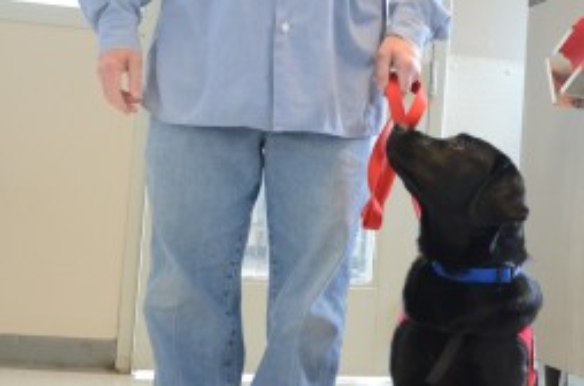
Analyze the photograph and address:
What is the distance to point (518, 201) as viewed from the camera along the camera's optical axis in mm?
1396

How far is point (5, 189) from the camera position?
2.99 metres

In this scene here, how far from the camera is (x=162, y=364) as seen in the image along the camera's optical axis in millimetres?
1611

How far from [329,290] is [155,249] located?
0.27 m

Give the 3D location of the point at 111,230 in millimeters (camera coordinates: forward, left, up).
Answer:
(3016, 498, -101)

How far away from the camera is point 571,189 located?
2.50 meters

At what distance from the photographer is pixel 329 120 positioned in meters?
1.50

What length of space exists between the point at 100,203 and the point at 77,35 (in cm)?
48

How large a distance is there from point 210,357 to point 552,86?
119cm

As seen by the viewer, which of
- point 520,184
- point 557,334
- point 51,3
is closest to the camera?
point 520,184

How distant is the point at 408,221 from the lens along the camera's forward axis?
311cm

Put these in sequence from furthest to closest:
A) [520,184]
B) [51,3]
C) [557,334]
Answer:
[51,3], [557,334], [520,184]

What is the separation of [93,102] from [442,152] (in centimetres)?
177

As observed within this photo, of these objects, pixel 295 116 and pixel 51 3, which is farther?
pixel 51 3

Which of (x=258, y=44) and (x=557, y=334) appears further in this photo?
(x=557, y=334)

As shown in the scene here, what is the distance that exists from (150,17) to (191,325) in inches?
64.0

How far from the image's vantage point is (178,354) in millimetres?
1586

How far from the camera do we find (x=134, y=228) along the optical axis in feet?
9.88

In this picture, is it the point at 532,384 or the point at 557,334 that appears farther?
the point at 557,334

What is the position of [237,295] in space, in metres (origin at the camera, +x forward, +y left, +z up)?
(1.63, 0.08, -0.15)

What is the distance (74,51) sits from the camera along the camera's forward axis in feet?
9.87

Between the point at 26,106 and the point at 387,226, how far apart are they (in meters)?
1.08

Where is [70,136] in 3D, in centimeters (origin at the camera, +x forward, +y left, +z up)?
(300, 61, 16)
